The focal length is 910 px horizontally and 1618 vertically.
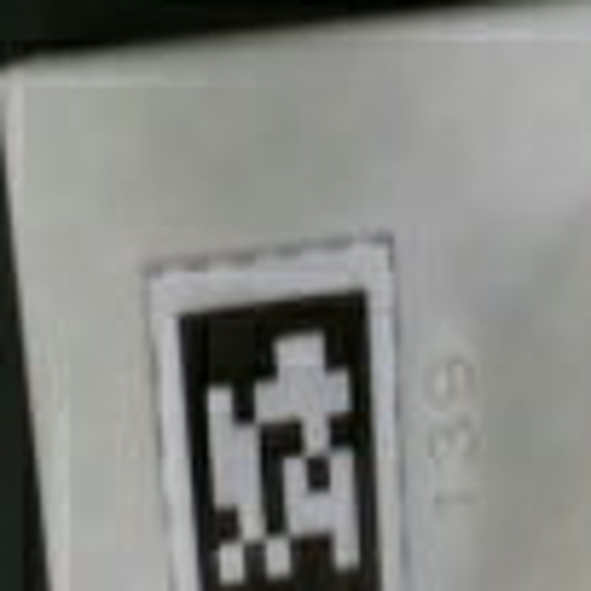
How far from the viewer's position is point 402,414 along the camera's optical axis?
10.1cm

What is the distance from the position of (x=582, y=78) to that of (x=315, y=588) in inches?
1.71

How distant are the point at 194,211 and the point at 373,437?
2.4 centimetres

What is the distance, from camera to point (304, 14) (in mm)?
107

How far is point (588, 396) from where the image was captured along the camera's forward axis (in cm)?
9.9

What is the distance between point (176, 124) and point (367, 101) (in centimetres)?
2.0

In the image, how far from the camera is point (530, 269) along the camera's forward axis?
98mm

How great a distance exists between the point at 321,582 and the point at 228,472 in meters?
0.013

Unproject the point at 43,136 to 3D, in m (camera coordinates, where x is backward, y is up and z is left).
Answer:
(-0.102, 0.009, 0.026)

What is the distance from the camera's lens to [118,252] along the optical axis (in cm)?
10.3

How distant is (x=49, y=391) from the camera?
0.105 metres

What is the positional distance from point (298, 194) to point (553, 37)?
0.094 ft

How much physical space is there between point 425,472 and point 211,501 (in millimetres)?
24

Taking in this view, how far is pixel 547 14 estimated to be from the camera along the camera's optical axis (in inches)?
3.75

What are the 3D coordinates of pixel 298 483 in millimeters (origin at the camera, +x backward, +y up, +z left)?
(-103, -12, 0)

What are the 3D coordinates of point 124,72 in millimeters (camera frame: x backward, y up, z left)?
(-101, 13, 18)

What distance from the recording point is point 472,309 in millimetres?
99

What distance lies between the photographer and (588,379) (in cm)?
9.9
